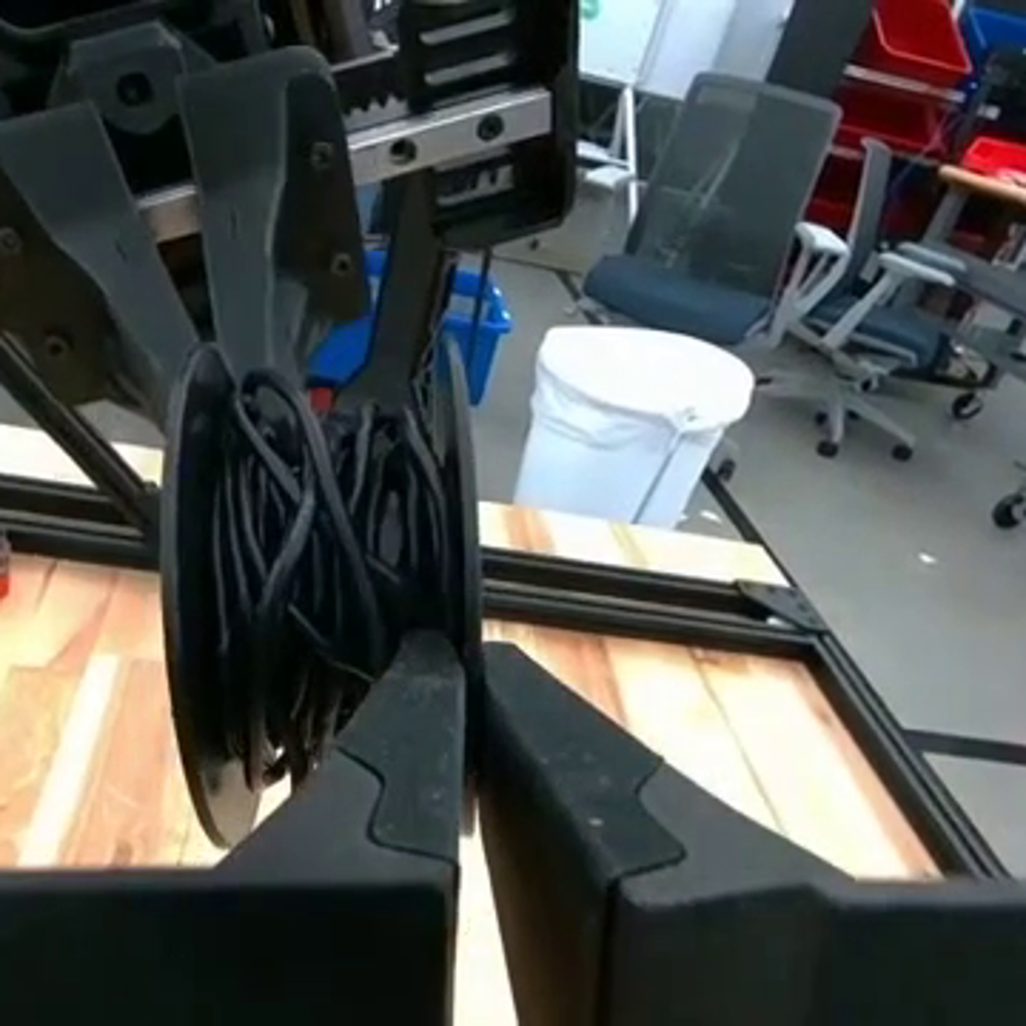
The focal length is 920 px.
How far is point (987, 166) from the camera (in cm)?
362.3
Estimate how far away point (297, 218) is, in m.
0.16
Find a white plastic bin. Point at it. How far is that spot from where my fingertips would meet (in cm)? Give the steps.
Where the fingertips would meet: pixel (470, 674), depth ≈ 10.9 cm
White plastic bin: pixel (639, 389), depth ≈ 172.8 cm
Ahead = object depth - fingertip depth = 172.8 - 10.9 = 161.9 cm
Right of the fingertips ≈ 47.5 cm
Down from the fingertips ≈ -26.0 cm
Total distance = √(ahead² + right² + down²) = √(161.9² + 47.5² + (-26.0)²) = 170.7 cm
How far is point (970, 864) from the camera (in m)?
0.55
